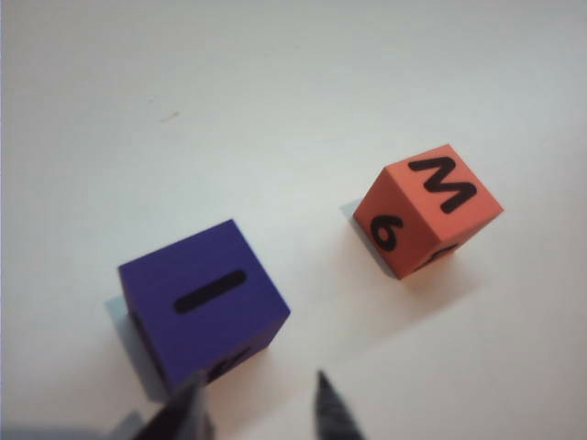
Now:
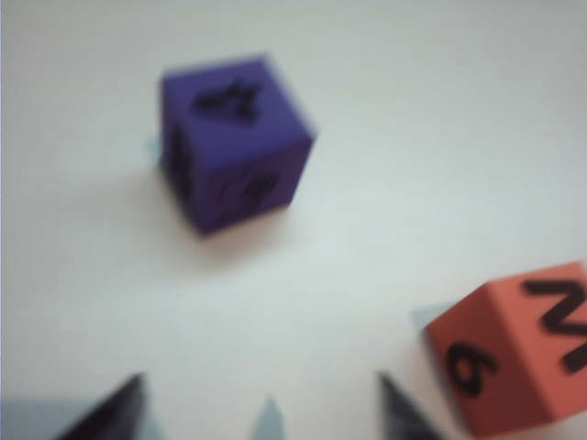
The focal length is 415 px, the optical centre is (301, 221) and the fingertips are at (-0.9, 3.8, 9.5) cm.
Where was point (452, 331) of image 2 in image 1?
[371, 210]
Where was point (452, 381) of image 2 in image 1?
[377, 244]
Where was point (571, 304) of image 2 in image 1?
[445, 171]
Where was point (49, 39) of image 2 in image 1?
out of view
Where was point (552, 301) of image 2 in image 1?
[431, 171]
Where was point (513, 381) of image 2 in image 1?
[413, 229]
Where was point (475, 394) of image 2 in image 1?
[392, 247]
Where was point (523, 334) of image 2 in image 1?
[413, 196]
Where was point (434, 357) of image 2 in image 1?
[362, 232]
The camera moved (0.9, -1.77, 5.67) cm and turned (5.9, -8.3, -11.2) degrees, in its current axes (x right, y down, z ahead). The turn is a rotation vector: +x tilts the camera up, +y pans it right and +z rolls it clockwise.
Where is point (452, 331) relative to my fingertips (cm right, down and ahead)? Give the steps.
Same point in image 1: (371, 210)
Lens distortion: small
With the camera's turn undone = (371, 210) rotated by (-5.9, 8.3, 11.2) degrees = (432, 273)
Shift in y = 273 − 331 = -58 px
Pixels from centre = 273 − 221 = 52 px
Depth = (focal length × move down − pixels from centre × move ahead) ÷ shift = (415 × (-1.77) − 52 × 5.67) ÷ (-58) = (-734.55 − 294.84) ÷ (-58) = -1029.39 ÷ (-58) = 17.7 cm
Right of the camera = (x − centre x) × depth ÷ focal length = (452 − 301) × 17.7 ÷ 415 = 6.4 cm
Down from the camera = (y − centre y) × depth ÷ focal length = (331 − 221) × 17.7 ÷ 415 = 4.7 cm
Offset = (right, down, depth) − fingertips = (6.4, 4.7, 17.7) − (-0.9, 3.8, 9.5) = (7.3, 0.9, 8.2) cm
Between the fingers? no
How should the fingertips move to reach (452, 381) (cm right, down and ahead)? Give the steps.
Same point in image 1: (377, 244)
Lens distortion: small
With the camera's turn undone = (377, 244) rotated by (-5.9, 8.3, 11.2) degrees = (432, 310)
Shift in y = 310 − 381 = -71 px
Pixels from centre = 310 − 221 = 89 px
Depth = (focal length × move down − pixels from centre × move ahead) ÷ shift = (415 × (-1.77) − 89 × 5.67) ÷ (-71) = (-734.55 − 504.63) ÷ (-71) = -1239.18 ÷ (-71) = 17.5 cm
Right of the camera = (x − centre x) × depth ÷ focal length = (452 − 301) × 17.5 ÷ 415 = 6.4 cm
Down from the camera = (y − centre y) × depth ÷ focal length = (381 − 221) × 17.5 ÷ 415 = 6.7 cm
Offset = (right, down, depth) − fingertips = (6.4, 6.7, 17.5) − (-0.9, 3.8, 9.5) = (7.3, 2.9, 8.0) cm
Between the fingers? no
